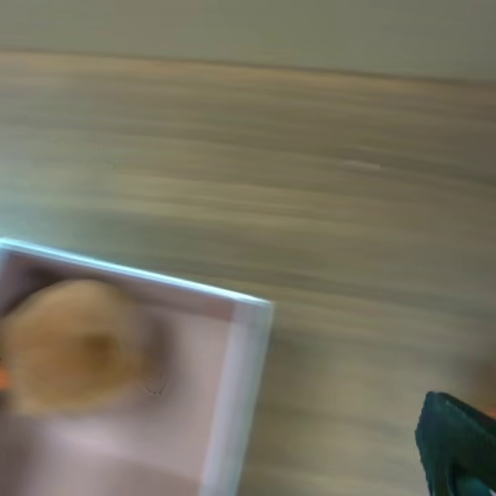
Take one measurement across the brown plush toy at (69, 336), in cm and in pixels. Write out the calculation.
Real size: about 8.7 cm
Endpoints: (59, 284), (84, 410)
Size in pixels = sqrt((84 - 59)^2 + (410 - 284)^2) = 128 px
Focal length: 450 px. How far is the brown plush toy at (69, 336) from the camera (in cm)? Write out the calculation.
Depth = focal length * real size / size in pixels = 450 * 8.7 / 128 = 30.6 cm
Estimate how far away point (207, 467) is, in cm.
33.2
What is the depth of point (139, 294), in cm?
34.6
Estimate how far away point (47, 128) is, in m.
0.442
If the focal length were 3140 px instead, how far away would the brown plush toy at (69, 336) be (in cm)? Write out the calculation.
Depth = focal length * real size / size in pixels = 3140 * 8.7 / 128 = 213.4 cm
